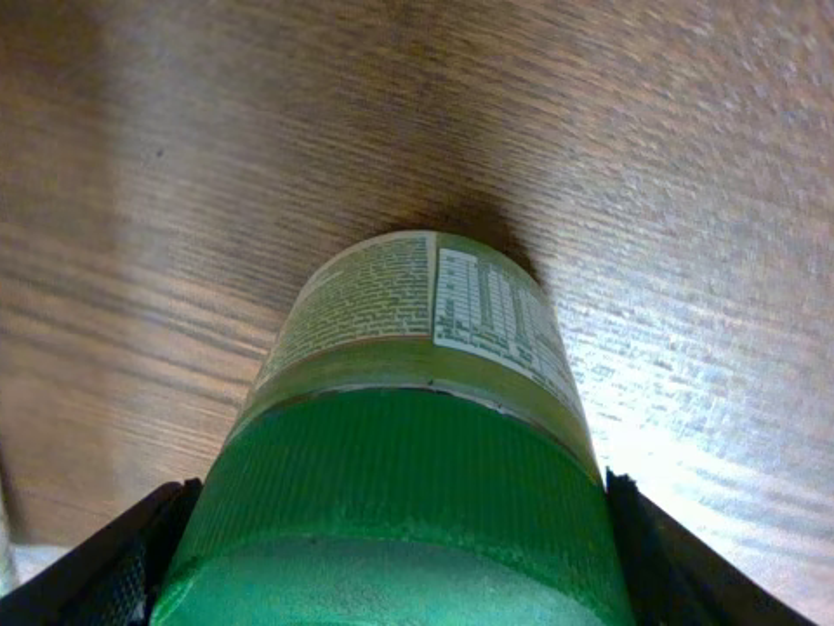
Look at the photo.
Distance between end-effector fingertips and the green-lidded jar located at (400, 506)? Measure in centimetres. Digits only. 3.6
